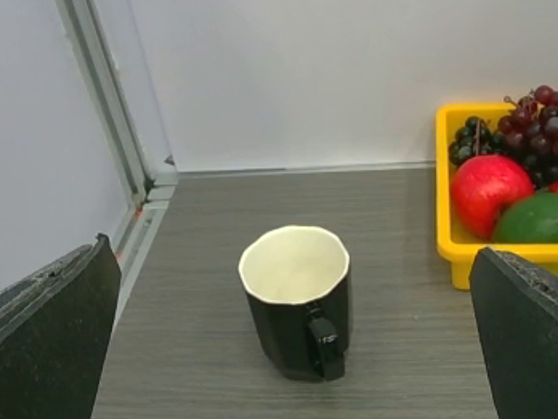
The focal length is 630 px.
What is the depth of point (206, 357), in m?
0.547
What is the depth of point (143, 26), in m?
0.695
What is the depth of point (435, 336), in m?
0.536
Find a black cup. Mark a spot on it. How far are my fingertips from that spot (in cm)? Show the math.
Where the fingertips would meet: pixel (298, 265), depth ≈ 14.9 cm
Black cup: pixel (295, 272), depth ≈ 51.3 cm
Forward = object depth - fingertip depth = 51.3 - 14.9 = 36.4 cm
Right of the fingertips ≈ -1.0 cm
Down from the fingertips ≈ 5.0 cm
Straight-line distance = √(forward² + right² + down²) = √(36.4² + (-1.0)² + 5.0²) = 36.8 cm
